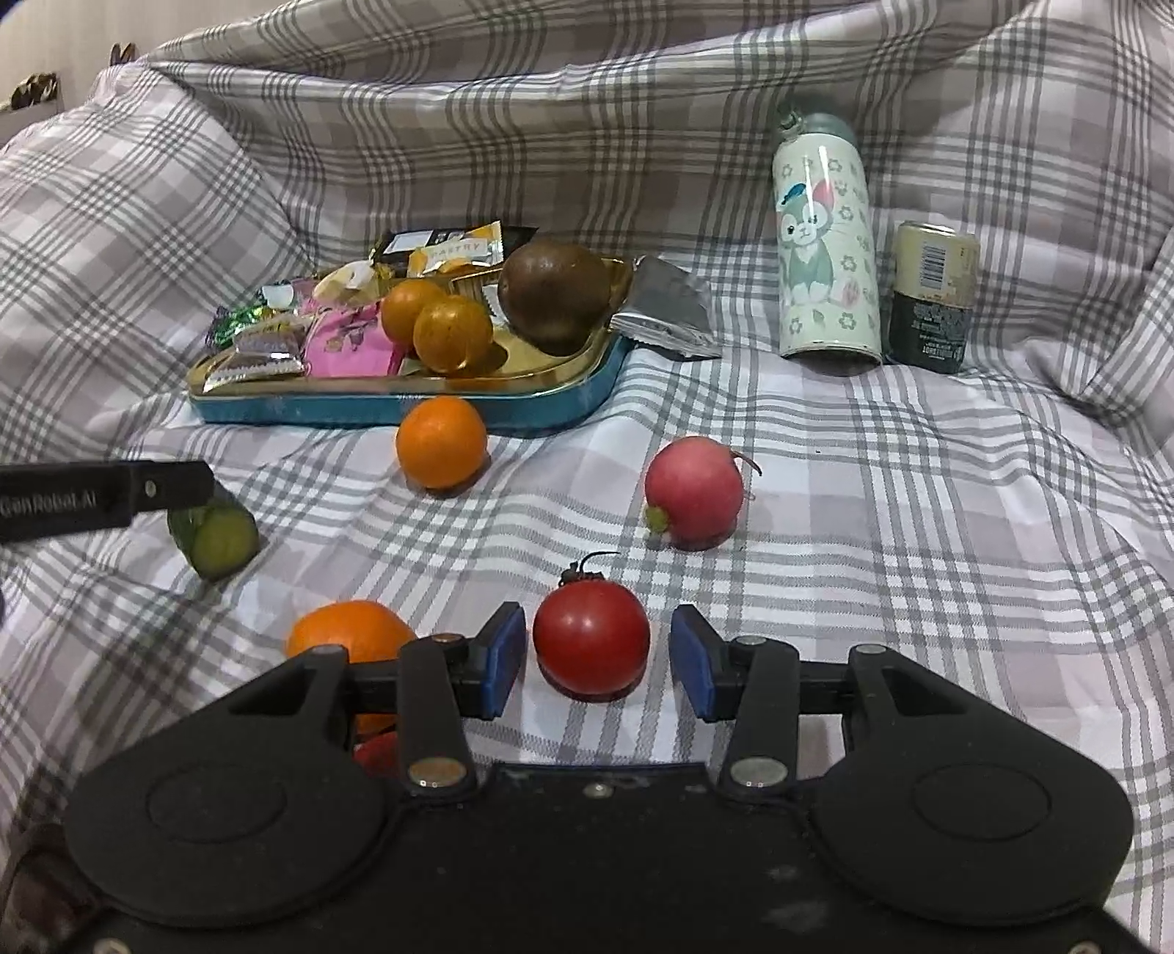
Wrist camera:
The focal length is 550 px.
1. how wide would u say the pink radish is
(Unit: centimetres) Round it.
4 centimeters
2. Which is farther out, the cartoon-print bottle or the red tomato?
the cartoon-print bottle
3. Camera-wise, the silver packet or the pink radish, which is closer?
the pink radish
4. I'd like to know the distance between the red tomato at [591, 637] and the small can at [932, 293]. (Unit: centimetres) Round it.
29 centimeters
